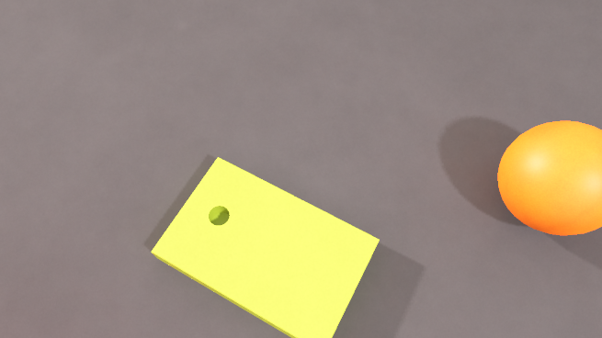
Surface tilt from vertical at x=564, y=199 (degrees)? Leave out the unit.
39
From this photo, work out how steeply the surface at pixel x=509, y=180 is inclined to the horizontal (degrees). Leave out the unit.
83
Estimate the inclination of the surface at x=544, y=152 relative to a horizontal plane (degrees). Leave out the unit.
39
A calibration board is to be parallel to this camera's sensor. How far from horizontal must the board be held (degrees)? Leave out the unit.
26
